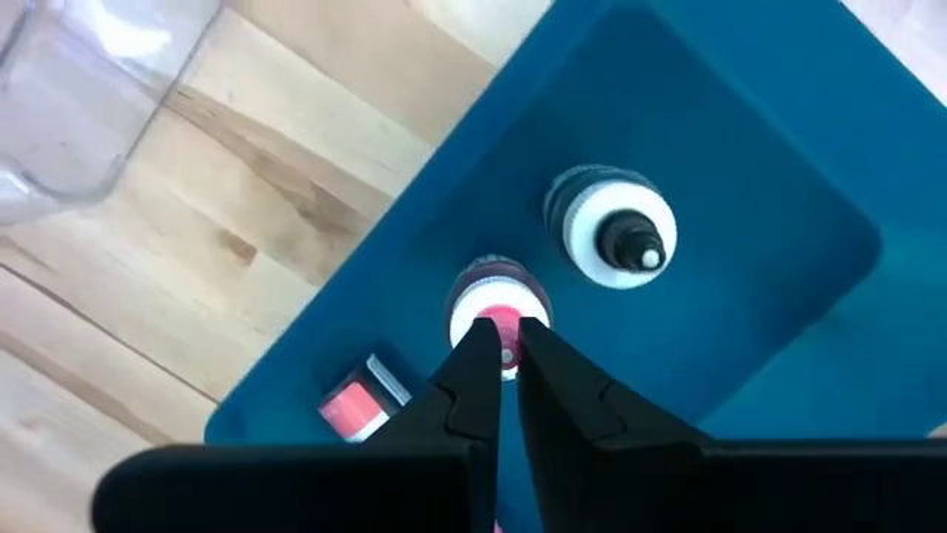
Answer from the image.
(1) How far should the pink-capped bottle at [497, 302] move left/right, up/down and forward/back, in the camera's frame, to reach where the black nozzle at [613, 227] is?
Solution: 2.8 cm right, then 1.8 cm up, then 0.2 cm back.
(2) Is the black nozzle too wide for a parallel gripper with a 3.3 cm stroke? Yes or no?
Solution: No.
